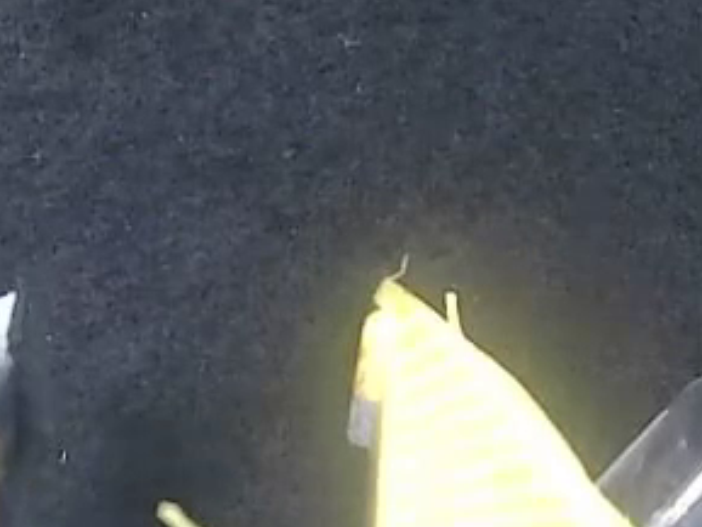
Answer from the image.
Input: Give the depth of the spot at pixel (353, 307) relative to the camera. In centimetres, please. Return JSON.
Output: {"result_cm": 18.8}
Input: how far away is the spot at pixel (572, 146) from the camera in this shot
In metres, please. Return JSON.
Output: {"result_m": 0.216}
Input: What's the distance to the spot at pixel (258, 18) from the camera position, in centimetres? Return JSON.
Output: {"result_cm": 20.0}
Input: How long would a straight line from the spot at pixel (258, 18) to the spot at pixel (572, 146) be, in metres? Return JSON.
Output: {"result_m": 0.063}
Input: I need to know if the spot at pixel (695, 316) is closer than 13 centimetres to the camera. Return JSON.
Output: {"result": false}
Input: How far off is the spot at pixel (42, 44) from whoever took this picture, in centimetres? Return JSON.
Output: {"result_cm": 18.3}
